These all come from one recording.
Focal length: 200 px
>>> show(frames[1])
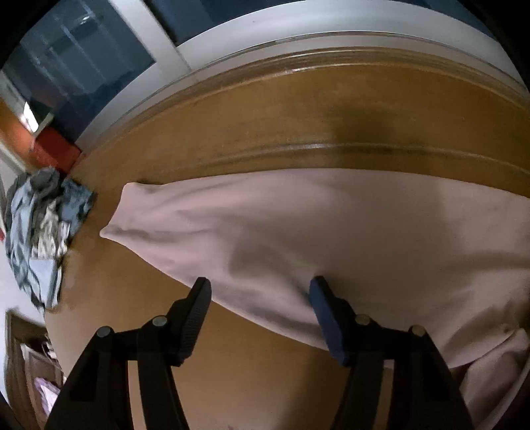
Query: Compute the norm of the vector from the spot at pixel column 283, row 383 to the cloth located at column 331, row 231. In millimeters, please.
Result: 114 mm
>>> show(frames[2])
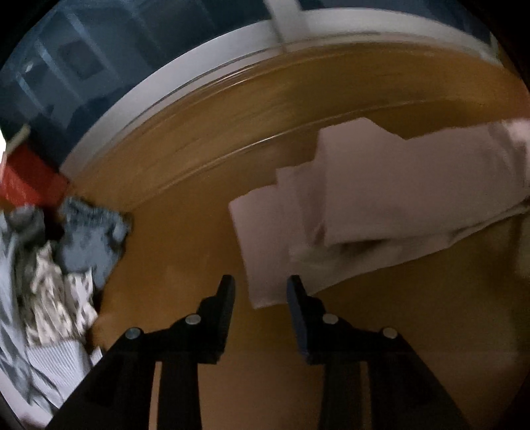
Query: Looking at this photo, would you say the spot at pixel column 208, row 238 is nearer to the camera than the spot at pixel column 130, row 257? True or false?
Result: true
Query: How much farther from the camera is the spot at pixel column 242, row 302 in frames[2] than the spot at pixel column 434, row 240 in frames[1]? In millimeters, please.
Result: 100 mm
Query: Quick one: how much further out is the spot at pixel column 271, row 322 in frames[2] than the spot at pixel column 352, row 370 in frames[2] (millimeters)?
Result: 138 mm
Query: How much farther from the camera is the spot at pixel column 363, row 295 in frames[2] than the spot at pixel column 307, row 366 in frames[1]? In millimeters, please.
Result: 61 mm
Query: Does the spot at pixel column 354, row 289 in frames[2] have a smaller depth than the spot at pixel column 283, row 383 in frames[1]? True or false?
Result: false
